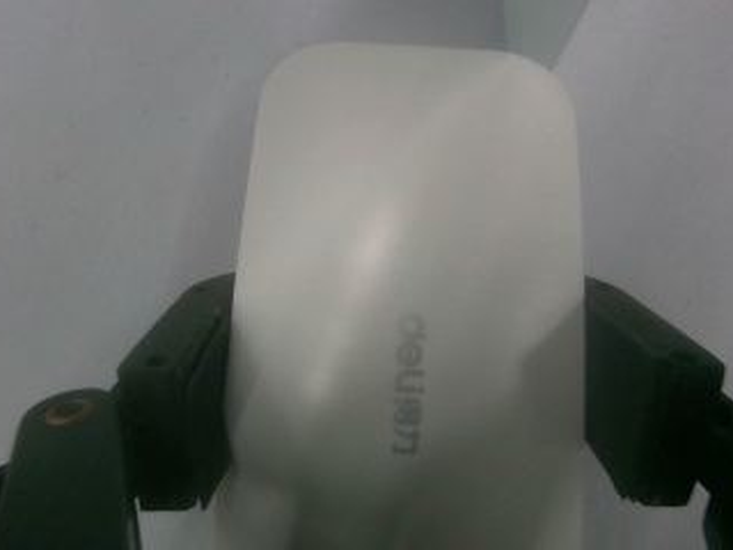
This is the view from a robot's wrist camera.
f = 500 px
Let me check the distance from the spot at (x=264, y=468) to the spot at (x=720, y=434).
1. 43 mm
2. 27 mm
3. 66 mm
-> 3
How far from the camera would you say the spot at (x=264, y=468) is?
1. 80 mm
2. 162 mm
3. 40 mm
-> 1
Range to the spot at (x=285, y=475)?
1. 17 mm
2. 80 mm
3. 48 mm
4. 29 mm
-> 2
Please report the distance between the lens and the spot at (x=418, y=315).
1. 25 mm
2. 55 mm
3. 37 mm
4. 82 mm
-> 4
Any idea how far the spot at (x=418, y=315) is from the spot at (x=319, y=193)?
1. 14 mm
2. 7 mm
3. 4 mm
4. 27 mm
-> 4
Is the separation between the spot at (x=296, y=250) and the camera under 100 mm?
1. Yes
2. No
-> 1
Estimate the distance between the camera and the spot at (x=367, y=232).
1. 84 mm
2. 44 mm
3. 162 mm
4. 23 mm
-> 1
